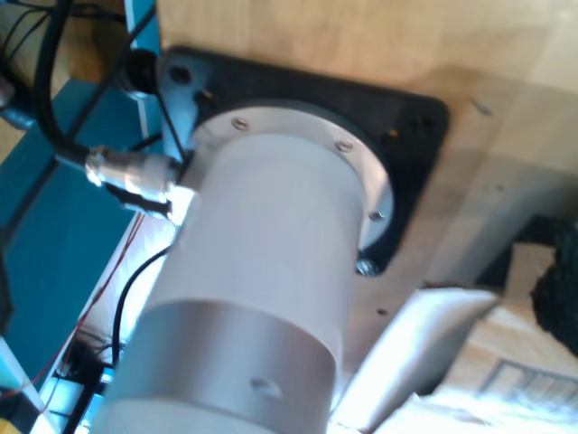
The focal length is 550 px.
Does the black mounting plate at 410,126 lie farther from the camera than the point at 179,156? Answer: No
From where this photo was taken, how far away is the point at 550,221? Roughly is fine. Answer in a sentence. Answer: The z-distance from the camera to the point at 550,221 is 301 mm.
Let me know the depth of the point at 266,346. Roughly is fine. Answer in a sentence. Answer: From where the picture was taken, the point at 266,346 is about 202 mm away.
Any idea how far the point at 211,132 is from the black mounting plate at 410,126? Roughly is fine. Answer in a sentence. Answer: The straight-line distance between the point at 211,132 and the black mounting plate at 410,126 is 101 mm.
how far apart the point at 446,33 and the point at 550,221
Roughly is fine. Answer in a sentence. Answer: The segment joining the point at 446,33 and the point at 550,221 has a length of 126 mm.
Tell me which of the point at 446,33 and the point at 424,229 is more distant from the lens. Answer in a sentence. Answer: Depth comparison of the point at 446,33 and the point at 424,229: the farther is the point at 424,229.
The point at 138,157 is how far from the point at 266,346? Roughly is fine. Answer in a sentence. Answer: As the crow flies, the point at 266,346 to the point at 138,157 is 140 mm.
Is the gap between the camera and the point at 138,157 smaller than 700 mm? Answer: Yes
